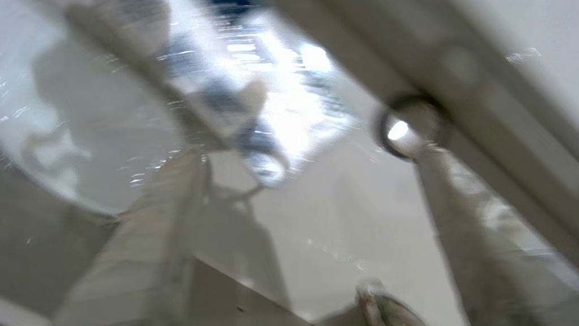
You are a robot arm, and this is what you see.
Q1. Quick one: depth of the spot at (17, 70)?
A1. Its depth is about 262 millimetres.

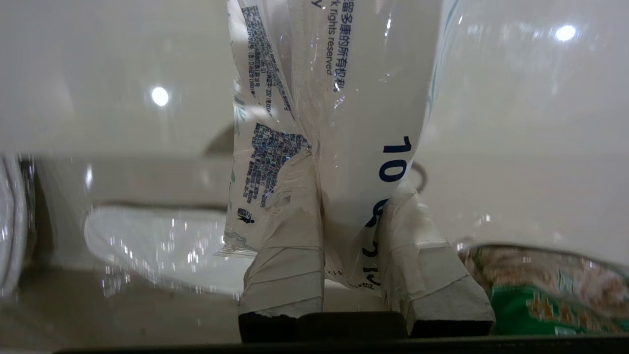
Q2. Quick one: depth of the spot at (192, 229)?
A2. Its depth is about 406 millimetres.

